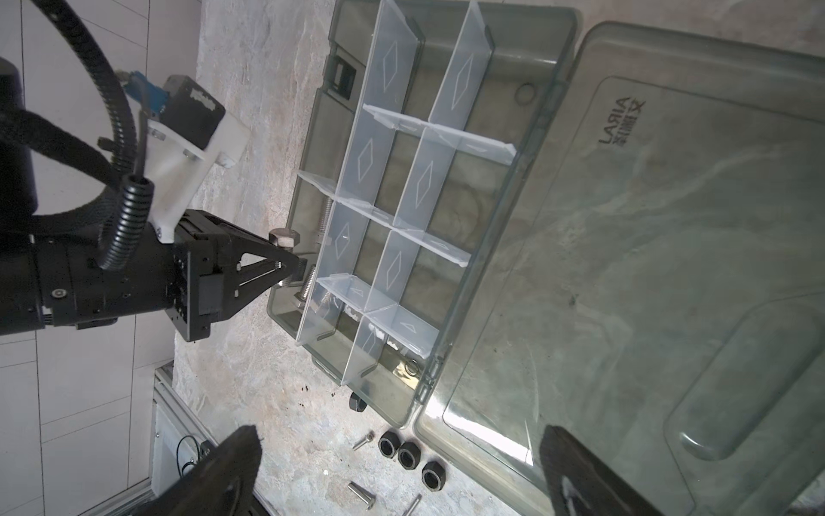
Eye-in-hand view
(1) Up or down, in the image from the gripper's camera, to point the fingers at the black hex nut at 408,452? Reply in plain English.
Solution: In the camera picture, the jaws need to travel toward the black hex nut at 408,452 by going down.
(2) If I wanted my jaws lined up with the black hex nut at 408,452, how far would I slide sideways? Reply in plain English.
Solution: Relative to the jaws, the side-to-side position of the black hex nut at 408,452 is 1.3 centimeters right.
(3) Robot, is the thin screw at 365,495 under 19 centimeters from your finger tips? Yes or no?
Solution: no
(4) In a straight line, how far is the lid at 637,330 from the fingertips? Reply in plain English.
Solution: The Euclidean distance from the gripper fingertips to the lid at 637,330 is 19.5 centimeters.
(5) What is the depth gap between the gripper fingertips and the black hex nut at 408,452, along the approach direction only? Reply in plain English.
Solution: The approach depth from the fingertips to the black hex nut at 408,452 is about 12.7 centimeters.
